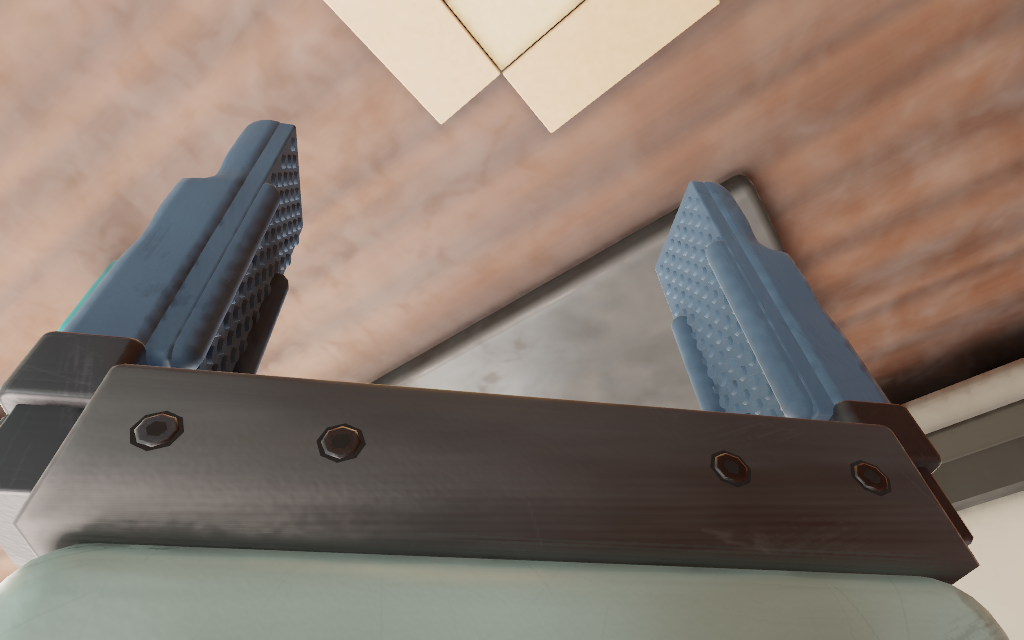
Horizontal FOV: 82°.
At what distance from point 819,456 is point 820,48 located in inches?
14.63

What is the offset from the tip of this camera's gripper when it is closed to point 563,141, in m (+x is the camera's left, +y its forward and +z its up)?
(-0.039, 0.240, 0.088)

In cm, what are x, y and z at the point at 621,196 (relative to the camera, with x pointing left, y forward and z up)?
(-7.8, 42.0, 8.8)

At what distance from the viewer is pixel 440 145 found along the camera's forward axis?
389 millimetres

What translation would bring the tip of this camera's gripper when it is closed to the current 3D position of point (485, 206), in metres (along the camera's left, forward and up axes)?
(0.014, 0.270, 0.051)

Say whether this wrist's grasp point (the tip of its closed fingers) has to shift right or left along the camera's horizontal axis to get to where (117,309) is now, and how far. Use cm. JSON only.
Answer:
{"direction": "left", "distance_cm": 5.0}

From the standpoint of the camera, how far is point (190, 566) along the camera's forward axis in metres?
0.049

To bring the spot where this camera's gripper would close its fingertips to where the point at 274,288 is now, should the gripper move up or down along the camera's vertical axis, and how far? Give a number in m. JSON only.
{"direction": "down", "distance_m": 0.023}

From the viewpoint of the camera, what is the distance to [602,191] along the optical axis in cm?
41.7

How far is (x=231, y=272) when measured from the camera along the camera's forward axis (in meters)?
0.095

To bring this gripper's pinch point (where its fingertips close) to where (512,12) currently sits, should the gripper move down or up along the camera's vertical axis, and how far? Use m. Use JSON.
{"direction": "up", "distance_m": 0.144}

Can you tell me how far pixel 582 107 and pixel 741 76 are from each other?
0.100 metres

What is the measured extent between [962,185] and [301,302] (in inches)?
19.77

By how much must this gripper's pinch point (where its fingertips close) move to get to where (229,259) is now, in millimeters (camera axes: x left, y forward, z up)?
(41, -55, -20)

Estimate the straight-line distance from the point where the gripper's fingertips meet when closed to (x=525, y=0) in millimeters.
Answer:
234

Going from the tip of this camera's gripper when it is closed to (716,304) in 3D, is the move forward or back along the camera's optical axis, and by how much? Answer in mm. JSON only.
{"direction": "back", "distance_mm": 22}

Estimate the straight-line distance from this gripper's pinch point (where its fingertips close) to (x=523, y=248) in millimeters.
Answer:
297

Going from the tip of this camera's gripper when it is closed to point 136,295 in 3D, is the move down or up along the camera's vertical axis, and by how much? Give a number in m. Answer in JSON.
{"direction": "down", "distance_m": 0.026}

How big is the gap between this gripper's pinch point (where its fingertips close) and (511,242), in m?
0.293

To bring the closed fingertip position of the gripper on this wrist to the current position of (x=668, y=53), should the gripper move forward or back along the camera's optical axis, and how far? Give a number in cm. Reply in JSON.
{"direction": "forward", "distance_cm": 20.6}
